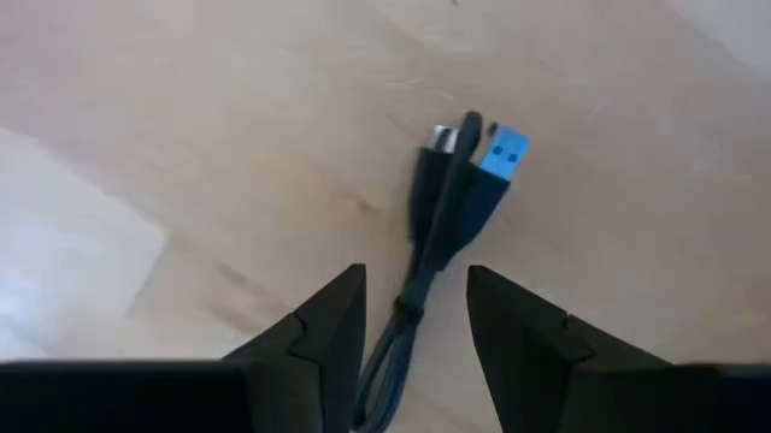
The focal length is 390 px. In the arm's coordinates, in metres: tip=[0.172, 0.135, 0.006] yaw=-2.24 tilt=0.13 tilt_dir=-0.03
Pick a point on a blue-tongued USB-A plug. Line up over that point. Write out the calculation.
Blue-tongued USB-A plug: at (504, 155)
Going straight down, the gripper lands at: (420, 265)
Error right in the image ~ 0.023 m
Error up in the image ~ 0.034 m
Image right, in the arm's axes = (cos(yaw), sin(yaw)) = (cos(-2.24), sin(-2.24)) = (-0.620, -0.784)
Image up, in the arm's axes = (-sin(yaw), cos(yaw)) = (0.784, -0.620)
Move = error right * image right + error up * image up = 0.023 * (-0.620, -0.784) + 0.034 * (0.784, -0.620) = (0.012, -0.039) m
Target = tip + move = (0.172, 0.135) + (0.012, -0.039) = (0.184, 0.096) m
Distance to move = sqrt(0.012**2 + (-0.039)**2) = 0.041 m
Lined up before the move (within 0.02 m)? 0.041 >= 0.02, so no
